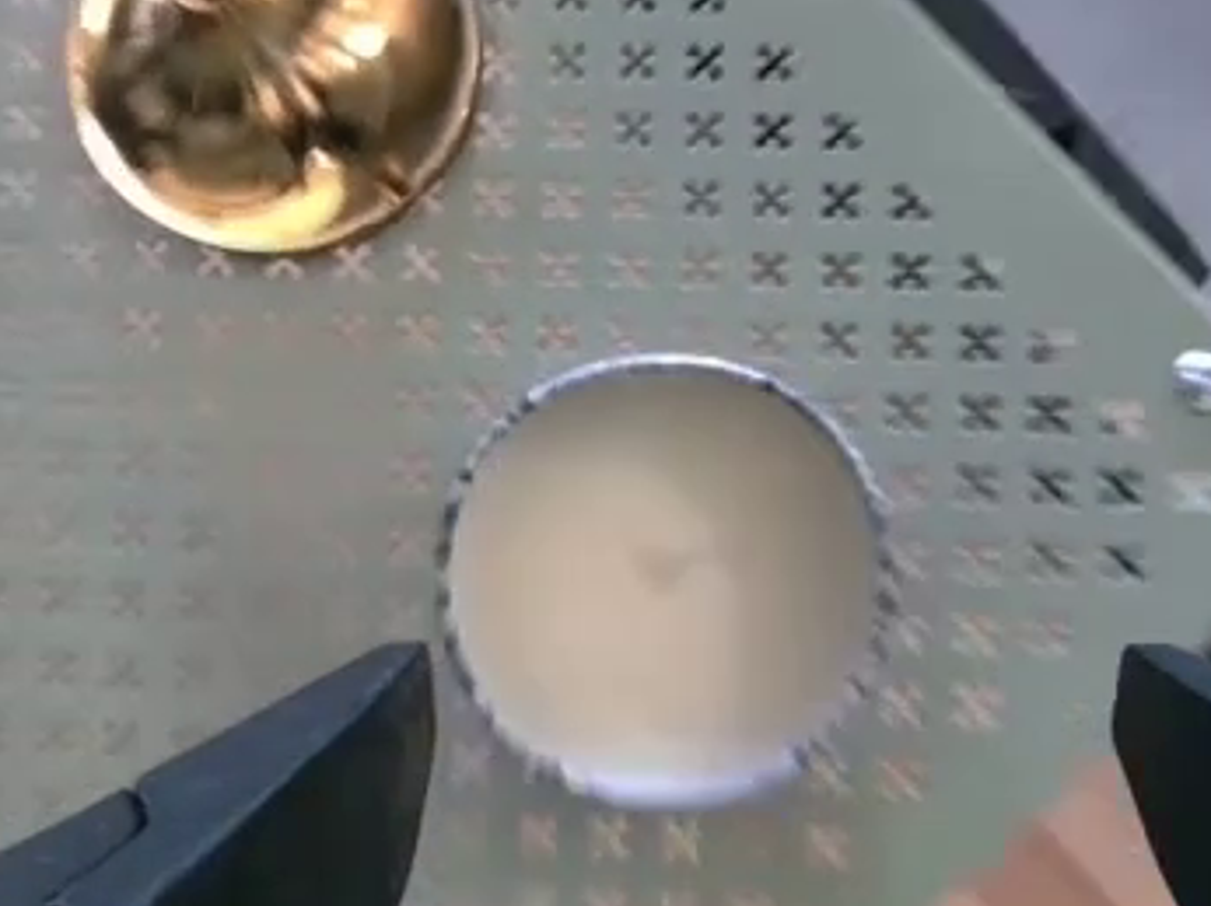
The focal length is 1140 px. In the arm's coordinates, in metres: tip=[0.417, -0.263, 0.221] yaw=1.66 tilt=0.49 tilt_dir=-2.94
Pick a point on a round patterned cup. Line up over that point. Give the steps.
Round patterned cup: at (663, 547)
Where the gripper would land: (791, 671)
Gap right in the image ≈ -0.017 m
Gap up in the image ≈ 0.017 m
Image right, in the arm's axes = (cos(yaw), sin(yaw)) = (cos(1.66), sin(1.66)) = (-0.089, 0.996)
Image up, in the arm's axes = (-sin(yaw), cos(yaw)) = (-0.996, -0.089)
Move = gap right × image right + gap up × image up = -0.017 × (-0.089, 0.996) + 0.017 × (-0.996, -0.089) = (-0.015, -0.018) m
New position = tip + move = (0.417, -0.263) + (-0.015, -0.018) = (0.402, -0.281) m
Length of the move = √((-0.015)² + (-0.018)²) = 0.023 m
Lined up already (within 0.02 m)? 0.023 ≥ 0.02, so no
